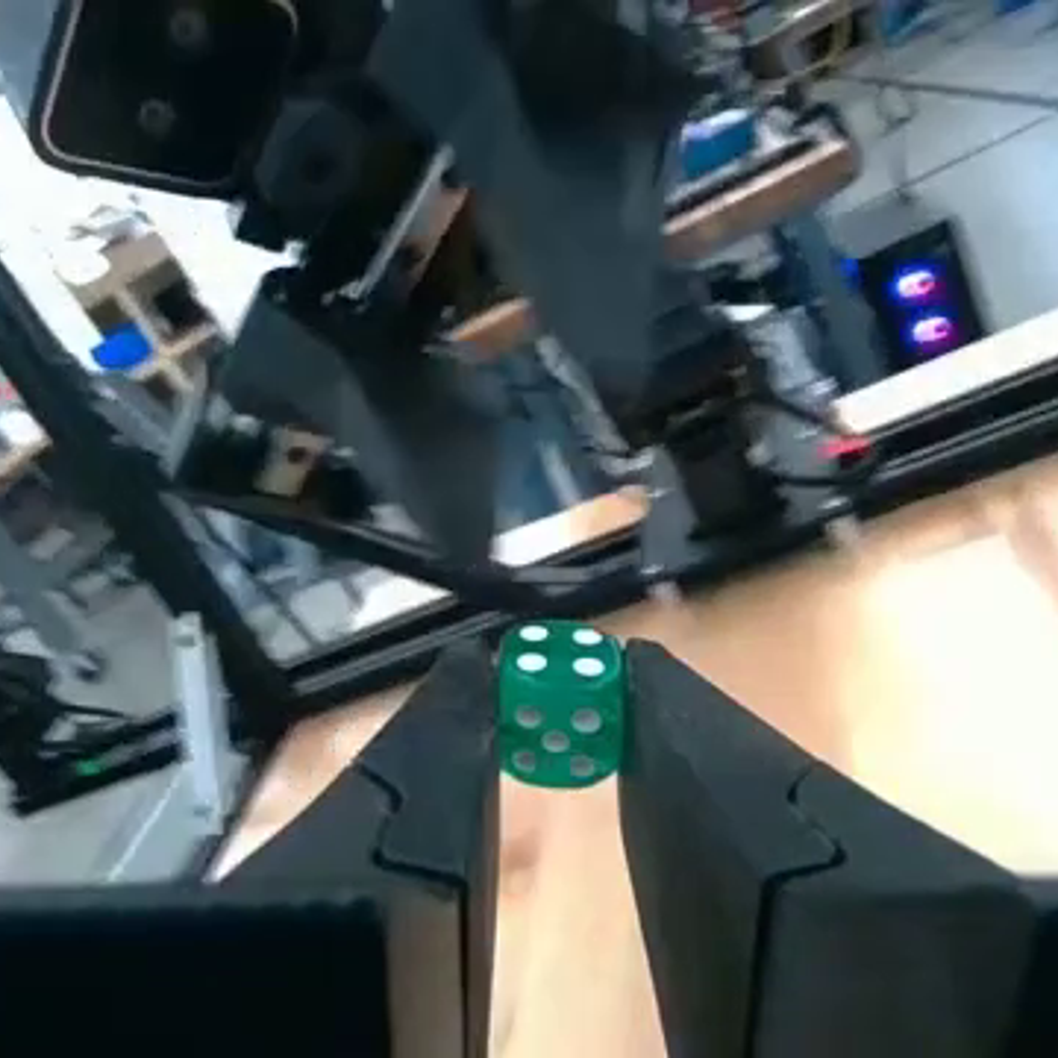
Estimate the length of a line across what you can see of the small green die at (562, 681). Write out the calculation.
True size ≈ 1.8 cm
Endpoints: (562, 621), (562, 789)
Apparent size = 789 - 621 = 168 px
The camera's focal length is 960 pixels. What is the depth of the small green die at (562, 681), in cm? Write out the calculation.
Distance = focal length * true size / apparent size = 960 * 1.8 / 168 = 10.3 cm
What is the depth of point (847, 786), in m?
0.07
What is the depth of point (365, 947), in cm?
3.5
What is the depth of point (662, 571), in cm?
56.1
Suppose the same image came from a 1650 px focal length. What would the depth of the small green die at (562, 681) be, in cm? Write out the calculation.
Distance = focal length * true size / apparent size = 1650 * 1.8 / 168 = 17.7 cm
